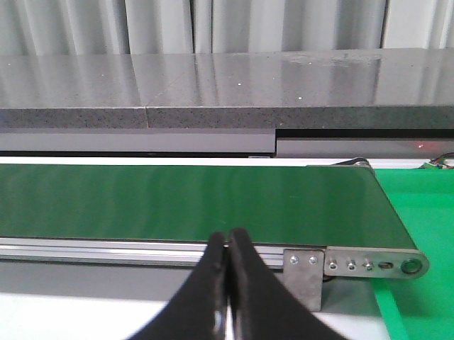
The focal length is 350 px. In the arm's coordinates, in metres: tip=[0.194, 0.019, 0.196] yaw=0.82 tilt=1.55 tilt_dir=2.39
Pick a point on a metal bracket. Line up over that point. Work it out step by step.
Metal bracket: pixel (303, 265)
Spot straight below the gripper: below the picture
Gap right in the picture ≈ 0.050 m
Gap up in the picture ≈ 0.140 m
Picture right, in the arm's axes = (cos(yaw), sin(yaw)) = (cos(0.82), sin(0.82)) = (0.682, 0.731)
Picture up, in the arm's axes = (-sin(yaw), cos(yaw)) = (-0.731, 0.682)
Move = gap right · picture right + gap up · picture up = 0.050 · (0.682, 0.731) + 0.140 · (-0.731, 0.682) = (-0.068, 0.132) m
Target = tip + move = (0.194, 0.019) + (-0.068, 0.132) = (0.126, 0.151) m
Length of the move = √((-0.068)² + 0.132²) = 0.148 m
Lined up already (within 0.02 m)? 0.148 ≥ 0.02, so no
